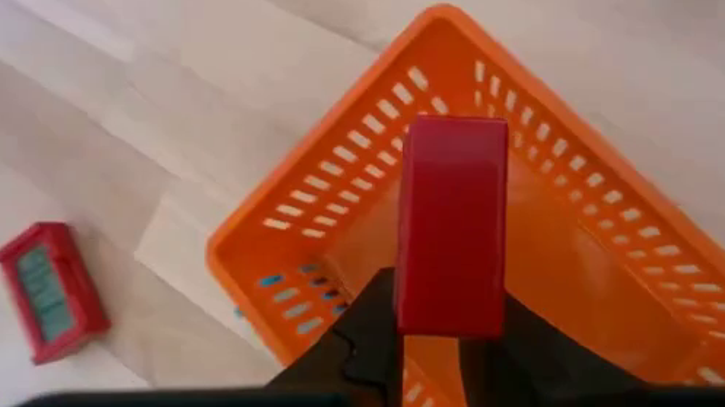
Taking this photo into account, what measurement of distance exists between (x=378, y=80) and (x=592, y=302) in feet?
0.359

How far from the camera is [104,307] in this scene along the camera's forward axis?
0.780 ft

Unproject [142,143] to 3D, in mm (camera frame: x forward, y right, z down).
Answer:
(236, -107, -29)

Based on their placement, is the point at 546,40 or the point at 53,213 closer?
the point at 546,40

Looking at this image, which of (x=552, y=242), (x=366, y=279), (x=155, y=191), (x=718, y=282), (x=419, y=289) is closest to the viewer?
(x=419, y=289)

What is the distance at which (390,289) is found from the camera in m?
0.092

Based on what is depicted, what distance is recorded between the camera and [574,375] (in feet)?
0.194

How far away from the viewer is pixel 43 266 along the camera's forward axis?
0.776 ft

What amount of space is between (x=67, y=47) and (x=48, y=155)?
57mm

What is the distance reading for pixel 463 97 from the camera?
0.539 ft

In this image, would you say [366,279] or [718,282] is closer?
[718,282]

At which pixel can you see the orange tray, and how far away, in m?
(610, 254), 0.166 m

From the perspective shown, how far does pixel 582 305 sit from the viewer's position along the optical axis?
0.167 m

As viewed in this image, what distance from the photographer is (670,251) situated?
13.4cm

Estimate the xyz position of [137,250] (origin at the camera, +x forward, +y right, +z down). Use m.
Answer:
(0.233, -0.107, 0.022)

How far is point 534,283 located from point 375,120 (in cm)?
8.4

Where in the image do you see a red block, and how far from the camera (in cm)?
(451, 226), 6.9 cm

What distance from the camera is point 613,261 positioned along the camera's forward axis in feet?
0.543

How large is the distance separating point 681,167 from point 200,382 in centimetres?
21.6
